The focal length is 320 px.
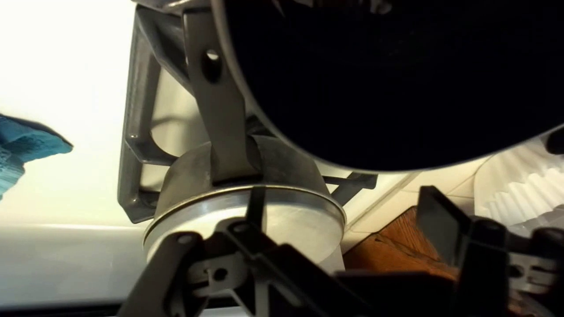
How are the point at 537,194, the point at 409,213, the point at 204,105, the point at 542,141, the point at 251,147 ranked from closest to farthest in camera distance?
the point at 204,105
the point at 251,147
the point at 542,141
the point at 537,194
the point at 409,213

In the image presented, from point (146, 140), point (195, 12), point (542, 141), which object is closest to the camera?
point (195, 12)

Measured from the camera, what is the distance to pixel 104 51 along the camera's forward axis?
203 mm

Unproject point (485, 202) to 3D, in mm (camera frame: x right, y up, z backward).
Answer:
(224, -47, -361)

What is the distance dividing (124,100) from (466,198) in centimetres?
43.9

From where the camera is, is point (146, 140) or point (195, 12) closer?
point (195, 12)

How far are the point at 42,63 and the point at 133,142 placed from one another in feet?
0.257

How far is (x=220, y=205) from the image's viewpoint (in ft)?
0.644

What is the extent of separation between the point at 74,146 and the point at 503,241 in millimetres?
294

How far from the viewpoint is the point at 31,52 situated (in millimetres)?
196

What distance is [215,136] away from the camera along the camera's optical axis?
0.558ft

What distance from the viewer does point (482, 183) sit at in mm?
372

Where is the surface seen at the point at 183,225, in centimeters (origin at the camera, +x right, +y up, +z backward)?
(-6.3, -4.1, -20.2)

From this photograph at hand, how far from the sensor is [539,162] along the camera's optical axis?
0.322m

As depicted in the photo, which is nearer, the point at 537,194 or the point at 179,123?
the point at 179,123

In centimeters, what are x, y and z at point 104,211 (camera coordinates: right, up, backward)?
(-19.2, -5.4, -34.5)

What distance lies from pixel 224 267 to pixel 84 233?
316mm

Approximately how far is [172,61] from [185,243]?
12.6cm

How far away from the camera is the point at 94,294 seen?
33.0 centimetres

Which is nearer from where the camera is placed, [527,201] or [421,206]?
[421,206]

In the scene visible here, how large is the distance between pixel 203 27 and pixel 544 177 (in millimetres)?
365

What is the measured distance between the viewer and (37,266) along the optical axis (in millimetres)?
328

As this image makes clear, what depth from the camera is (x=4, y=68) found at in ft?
0.660
